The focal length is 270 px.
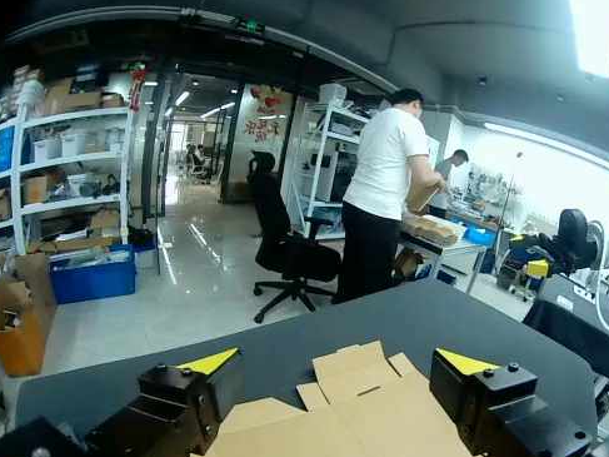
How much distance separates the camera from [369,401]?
1.073ft

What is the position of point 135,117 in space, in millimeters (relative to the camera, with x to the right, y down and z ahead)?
(-1511, -1027, 1838)

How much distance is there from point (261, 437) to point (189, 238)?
303.9 cm

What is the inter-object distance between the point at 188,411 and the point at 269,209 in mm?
1681

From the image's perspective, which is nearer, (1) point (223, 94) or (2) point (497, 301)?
(2) point (497, 301)

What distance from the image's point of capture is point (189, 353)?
1.252 feet

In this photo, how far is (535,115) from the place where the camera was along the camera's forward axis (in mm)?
2701

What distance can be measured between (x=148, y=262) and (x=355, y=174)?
1.90 meters

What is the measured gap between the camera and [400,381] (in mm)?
372

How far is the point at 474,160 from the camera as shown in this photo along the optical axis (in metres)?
4.09

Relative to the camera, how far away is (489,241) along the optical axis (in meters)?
1.72

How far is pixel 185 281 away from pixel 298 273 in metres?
1.03

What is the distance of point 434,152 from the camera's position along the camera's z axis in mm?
3995

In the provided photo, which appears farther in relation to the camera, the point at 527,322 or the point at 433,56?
the point at 433,56

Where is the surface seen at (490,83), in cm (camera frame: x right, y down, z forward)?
(303.0, -266.6, 318.4)

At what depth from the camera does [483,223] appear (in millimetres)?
3561

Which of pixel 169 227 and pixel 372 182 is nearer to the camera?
pixel 372 182

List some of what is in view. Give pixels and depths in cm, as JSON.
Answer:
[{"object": "flat box", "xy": [344, 455], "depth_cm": 23.4}]
